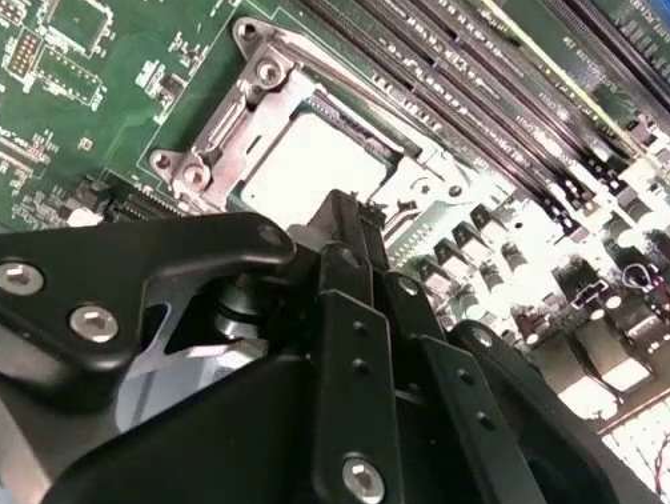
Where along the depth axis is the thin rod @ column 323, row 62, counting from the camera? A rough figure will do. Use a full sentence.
The picture puts the thin rod @ column 323, row 62 at a depth of 17 cm.
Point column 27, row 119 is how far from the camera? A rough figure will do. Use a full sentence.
The distance from the camera to point column 27, row 119 is 18 cm.
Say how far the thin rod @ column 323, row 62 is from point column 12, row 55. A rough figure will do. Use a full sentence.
Going straight from the thin rod @ column 323, row 62 to point column 12, row 55 covers 10 cm.
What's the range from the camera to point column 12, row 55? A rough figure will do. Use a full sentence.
The z-distance from the camera to point column 12, row 55 is 17 cm.
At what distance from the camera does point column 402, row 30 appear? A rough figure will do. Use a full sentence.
The z-distance from the camera to point column 402, row 30 is 17 cm.
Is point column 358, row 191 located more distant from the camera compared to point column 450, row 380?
Yes.
